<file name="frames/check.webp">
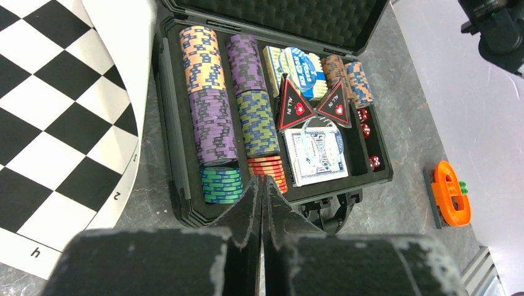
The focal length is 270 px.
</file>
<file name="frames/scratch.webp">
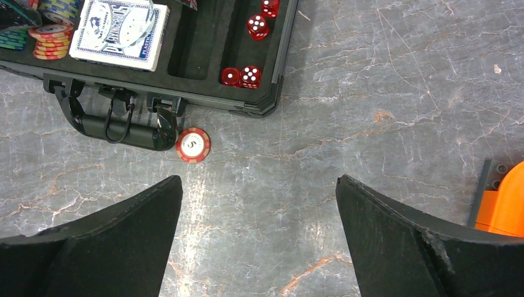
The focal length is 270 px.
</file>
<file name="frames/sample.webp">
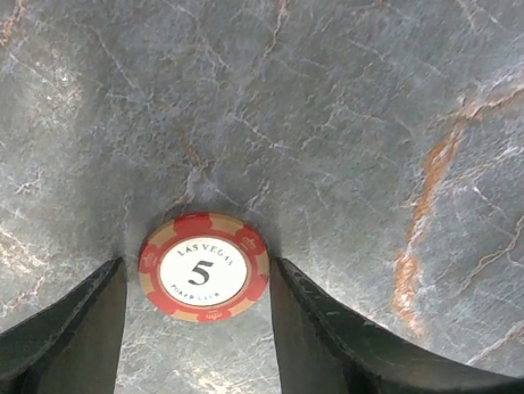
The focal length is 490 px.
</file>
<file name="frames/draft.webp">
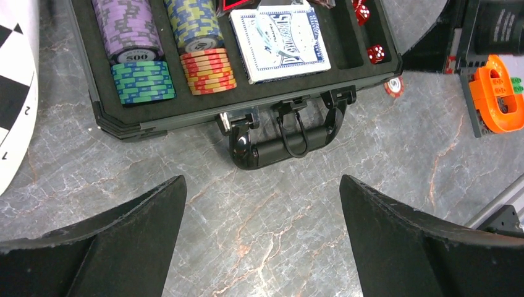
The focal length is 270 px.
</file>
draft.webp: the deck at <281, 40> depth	0.243 m
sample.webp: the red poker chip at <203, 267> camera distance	0.145 m
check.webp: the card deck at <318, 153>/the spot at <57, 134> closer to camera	the spot at <57, 134>
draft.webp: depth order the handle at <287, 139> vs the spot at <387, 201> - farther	the handle at <287, 139>
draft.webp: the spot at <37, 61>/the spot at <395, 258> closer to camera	the spot at <395, 258>
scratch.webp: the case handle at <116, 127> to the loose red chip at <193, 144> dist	0.084 m
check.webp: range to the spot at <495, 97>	0.622 m
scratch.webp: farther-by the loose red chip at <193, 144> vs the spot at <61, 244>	0.243 m
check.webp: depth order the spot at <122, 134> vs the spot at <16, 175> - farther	the spot at <122, 134>
